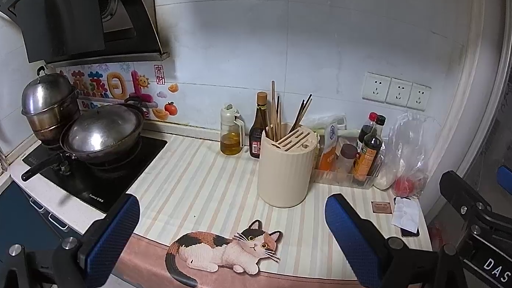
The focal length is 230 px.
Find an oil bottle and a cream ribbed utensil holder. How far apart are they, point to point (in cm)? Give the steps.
Oil bottle: at (231, 135), depth: about 84.5 cm
Cream ribbed utensil holder: at (285, 170), depth: about 58.7 cm
Offset in the image plane: about 16.9 cm
Depth offset = 84.5 - 58.7 = 25.8 cm
Total distance = sqrt(offset in the image plane^2 + depth offset^2) = sqrt(16.9^2 + 25.8^2) = 30.8 cm
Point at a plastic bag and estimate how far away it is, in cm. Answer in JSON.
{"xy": [410, 155], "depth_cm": 61.3}
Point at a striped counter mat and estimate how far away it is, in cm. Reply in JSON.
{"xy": [207, 192], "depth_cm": 73.0}
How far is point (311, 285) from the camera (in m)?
0.446
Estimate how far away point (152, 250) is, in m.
0.543
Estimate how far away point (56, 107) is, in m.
0.768
